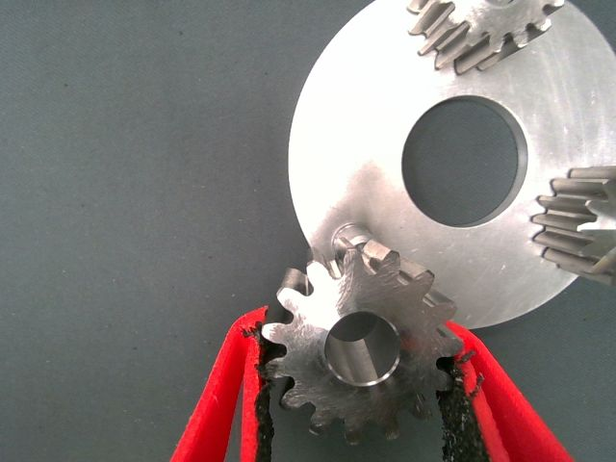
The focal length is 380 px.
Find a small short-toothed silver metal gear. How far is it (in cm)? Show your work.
Location: (347, 346)
Edge pixels: (323, 429), (400, 258)
Apparent span = √((400 − 323)² + (429 − 258)²) = 188 px
Physical span ≈ 4.0 cm
Depth = focal length × physical span ÷ apparent span = 380 × 4.0 ÷ 188 = 8.1 cm
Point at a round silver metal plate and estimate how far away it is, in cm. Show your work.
Location: (371, 87)
Edge pixels: (289, 160), (571, 166)
Apparent span = √((571 − 289)² + (166 − 160)²) = 282 px
Physical span ≈ 11.4 cm
Depth = focal length × physical span ÷ apparent span = 380 × 11.4 ÷ 282 = 15.4 cm
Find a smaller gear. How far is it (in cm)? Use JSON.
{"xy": [578, 236], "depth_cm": 13.3}
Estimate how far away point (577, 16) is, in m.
0.14
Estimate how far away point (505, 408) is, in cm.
6.8
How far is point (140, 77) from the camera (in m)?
0.14
